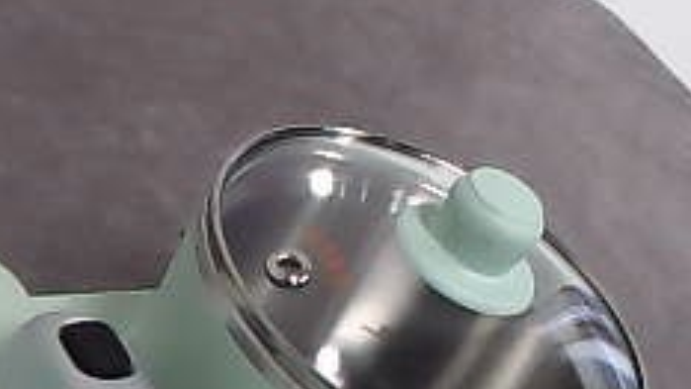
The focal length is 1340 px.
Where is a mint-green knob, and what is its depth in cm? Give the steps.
Position in the image: (470, 239)
Endpoints: (450, 190), (522, 310)
Size in the image = √((522 − 450)² + (310 − 190)²) = 140 px
Physical size ≈ 4.2 cm
Distance from the camera = focal length × physical size / size in the image = 1340 × 4.2 / 140 = 40.2 cm
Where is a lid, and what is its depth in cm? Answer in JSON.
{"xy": [398, 289], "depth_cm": 40.0}
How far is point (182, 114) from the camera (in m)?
0.704
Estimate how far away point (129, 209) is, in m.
0.623
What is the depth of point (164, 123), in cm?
68.9
